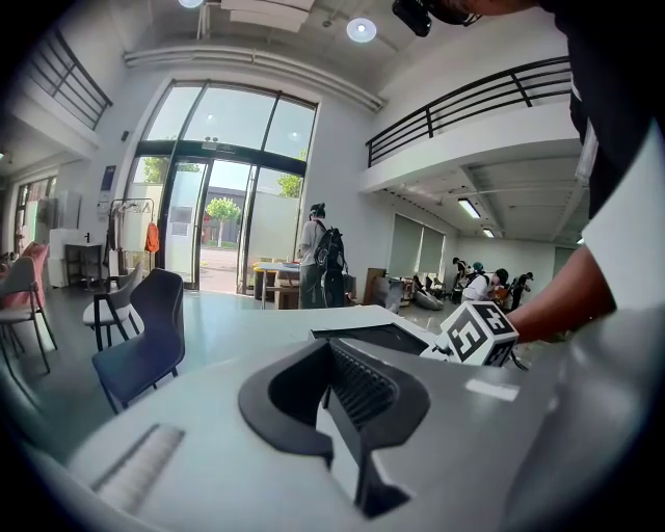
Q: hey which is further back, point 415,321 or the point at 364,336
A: Point 415,321
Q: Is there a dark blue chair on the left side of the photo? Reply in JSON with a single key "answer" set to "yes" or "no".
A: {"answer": "yes"}
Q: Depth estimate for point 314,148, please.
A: 2.72 m
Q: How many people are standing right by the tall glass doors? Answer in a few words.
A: Just one person.
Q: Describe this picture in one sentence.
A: A fisheye view over a pale tabletop shows a bright, high-ceilinged room with tall windows, chairs, several people in the background, and someone's arm close by on the right.
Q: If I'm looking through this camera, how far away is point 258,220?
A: 2.76 m
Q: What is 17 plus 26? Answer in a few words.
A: It is 43.
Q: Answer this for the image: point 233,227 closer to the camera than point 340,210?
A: Yes
